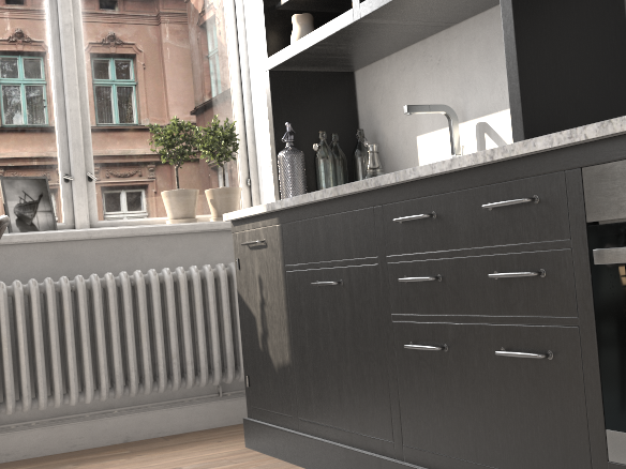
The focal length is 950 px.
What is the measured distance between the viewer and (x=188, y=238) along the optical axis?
4.43 metres

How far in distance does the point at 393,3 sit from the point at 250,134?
1846 millimetres

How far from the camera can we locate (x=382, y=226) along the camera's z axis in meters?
2.78

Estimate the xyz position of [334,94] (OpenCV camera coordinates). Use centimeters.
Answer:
(9, -60, 406)

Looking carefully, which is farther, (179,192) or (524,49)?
(179,192)

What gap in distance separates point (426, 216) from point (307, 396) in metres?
1.06

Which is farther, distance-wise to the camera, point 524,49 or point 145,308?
point 145,308

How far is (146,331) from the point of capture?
4124mm

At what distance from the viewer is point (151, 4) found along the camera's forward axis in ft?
15.3

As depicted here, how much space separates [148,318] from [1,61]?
1.34m

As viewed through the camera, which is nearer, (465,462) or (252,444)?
(465,462)

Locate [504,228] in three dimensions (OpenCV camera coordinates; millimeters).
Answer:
(456, -14, 2253)

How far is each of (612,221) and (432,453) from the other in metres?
0.96

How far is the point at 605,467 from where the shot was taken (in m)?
1.99

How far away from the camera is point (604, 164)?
194 cm

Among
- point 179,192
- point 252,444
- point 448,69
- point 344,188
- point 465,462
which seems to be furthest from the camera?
point 179,192

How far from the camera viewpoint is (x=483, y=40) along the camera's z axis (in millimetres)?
3278

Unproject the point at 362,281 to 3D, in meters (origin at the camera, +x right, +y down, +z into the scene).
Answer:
(0.15, 0.14, 2.90)

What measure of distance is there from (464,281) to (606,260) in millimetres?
553

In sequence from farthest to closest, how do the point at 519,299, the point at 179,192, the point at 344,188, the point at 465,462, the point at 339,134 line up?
the point at 179,192
the point at 339,134
the point at 344,188
the point at 465,462
the point at 519,299

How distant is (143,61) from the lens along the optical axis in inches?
182

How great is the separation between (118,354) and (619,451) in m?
2.57

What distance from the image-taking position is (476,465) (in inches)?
95.1
